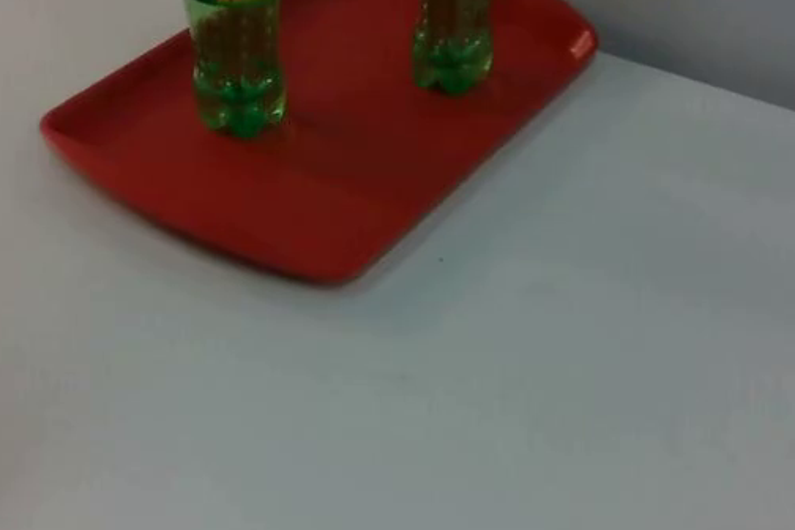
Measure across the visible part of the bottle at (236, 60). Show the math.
Actual span ≈ 5.3 cm
Edge pixels: (196, 62), (278, 58)
Span in the image = √((278 - 196)² + (62 - 58)²) = 82 px
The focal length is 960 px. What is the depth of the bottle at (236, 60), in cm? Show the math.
Distance = focal length · actual span / span in the image = 960 · 5.3 / 82 = 62.0 cm
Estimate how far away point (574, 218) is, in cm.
61.2
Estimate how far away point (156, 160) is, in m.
0.638
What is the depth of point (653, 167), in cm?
64.7
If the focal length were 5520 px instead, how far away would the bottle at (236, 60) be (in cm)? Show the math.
Distance = focal length · actual span / span in the image = 5520 · 5.3 / 82 = 356.8 cm
